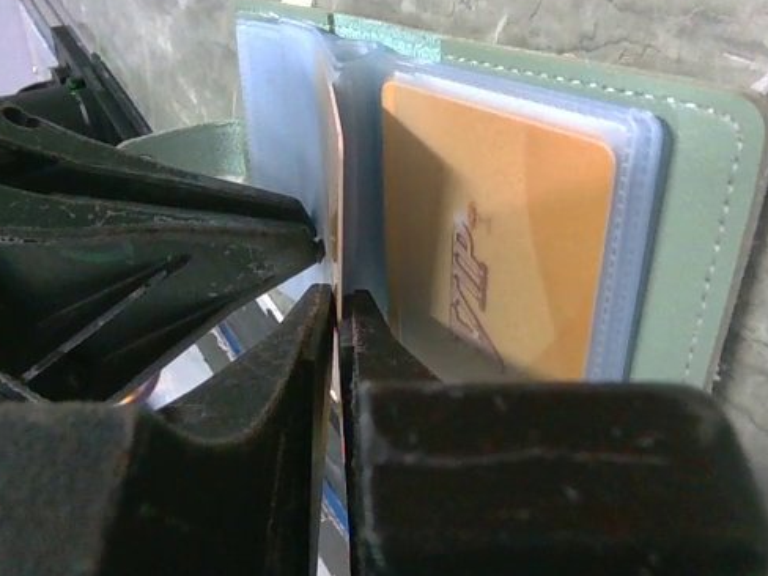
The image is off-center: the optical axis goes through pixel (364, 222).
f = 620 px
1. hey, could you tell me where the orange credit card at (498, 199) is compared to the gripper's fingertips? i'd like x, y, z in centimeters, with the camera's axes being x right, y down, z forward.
(2.6, -2.1, -4.4)
